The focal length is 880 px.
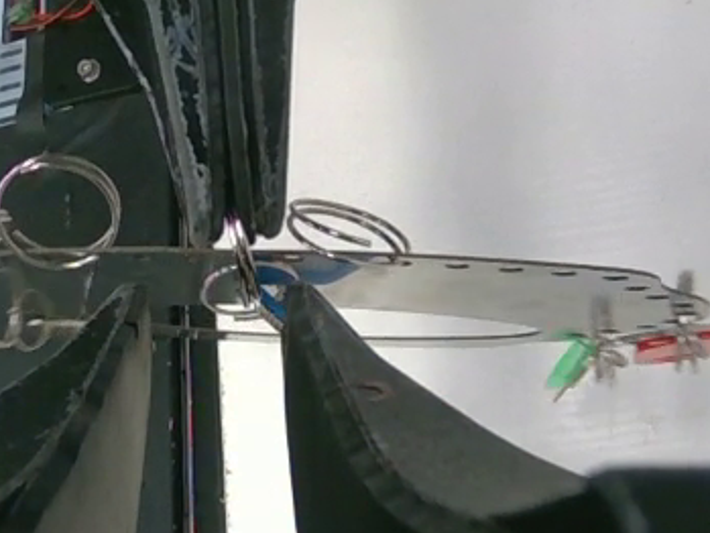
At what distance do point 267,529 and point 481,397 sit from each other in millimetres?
116

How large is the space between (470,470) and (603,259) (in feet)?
1.091

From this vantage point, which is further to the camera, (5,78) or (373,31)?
(5,78)

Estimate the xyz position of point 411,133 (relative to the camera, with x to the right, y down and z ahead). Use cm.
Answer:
(2.6, -6.5, 43.1)

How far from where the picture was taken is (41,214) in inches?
18.92

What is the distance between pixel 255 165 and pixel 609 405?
0.928ft

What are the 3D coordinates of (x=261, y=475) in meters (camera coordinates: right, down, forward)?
(-0.045, 0.098, 0.419)

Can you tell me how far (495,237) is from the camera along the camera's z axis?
1.346ft

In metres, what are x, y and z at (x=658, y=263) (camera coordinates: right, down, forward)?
(0.124, -0.002, 0.389)

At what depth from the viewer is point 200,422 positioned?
0.434 m

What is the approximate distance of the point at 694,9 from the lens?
406 mm

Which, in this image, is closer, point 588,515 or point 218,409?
point 588,515

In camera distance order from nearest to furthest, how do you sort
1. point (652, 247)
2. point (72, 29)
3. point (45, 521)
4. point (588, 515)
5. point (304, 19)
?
point (588, 515)
point (45, 521)
point (652, 247)
point (304, 19)
point (72, 29)

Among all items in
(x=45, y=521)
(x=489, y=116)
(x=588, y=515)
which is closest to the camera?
(x=588, y=515)

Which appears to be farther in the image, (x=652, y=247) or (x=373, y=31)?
(x=373, y=31)

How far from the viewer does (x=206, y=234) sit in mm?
141

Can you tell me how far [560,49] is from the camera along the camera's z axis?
0.419 meters

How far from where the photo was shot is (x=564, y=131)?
0.411m

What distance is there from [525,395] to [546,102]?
133mm

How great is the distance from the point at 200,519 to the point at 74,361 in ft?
1.120

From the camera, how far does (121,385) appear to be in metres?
0.106

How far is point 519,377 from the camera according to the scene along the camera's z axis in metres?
0.396

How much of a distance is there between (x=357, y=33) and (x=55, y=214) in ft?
0.637
